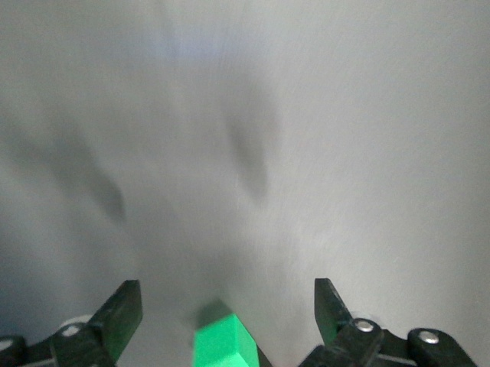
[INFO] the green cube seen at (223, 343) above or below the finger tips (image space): below
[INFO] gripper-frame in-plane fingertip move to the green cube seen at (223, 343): left: 5 mm, down: 41 mm
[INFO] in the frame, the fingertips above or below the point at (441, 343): above
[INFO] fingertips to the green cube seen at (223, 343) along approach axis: 22 mm
